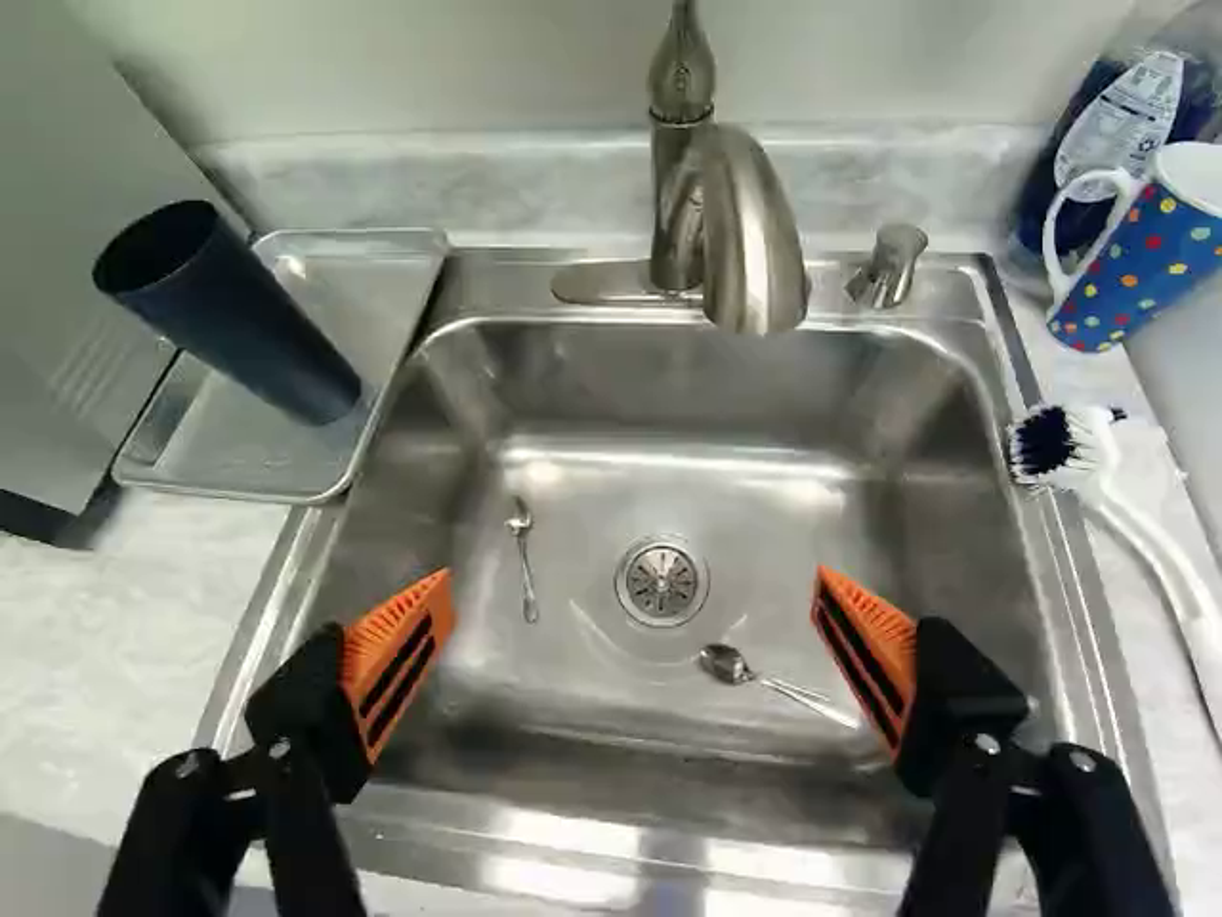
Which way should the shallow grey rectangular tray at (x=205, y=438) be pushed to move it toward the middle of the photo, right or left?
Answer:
right
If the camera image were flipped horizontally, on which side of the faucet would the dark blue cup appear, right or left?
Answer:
right
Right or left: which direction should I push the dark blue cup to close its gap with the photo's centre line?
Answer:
right
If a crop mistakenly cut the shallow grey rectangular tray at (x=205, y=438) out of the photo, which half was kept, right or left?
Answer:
right
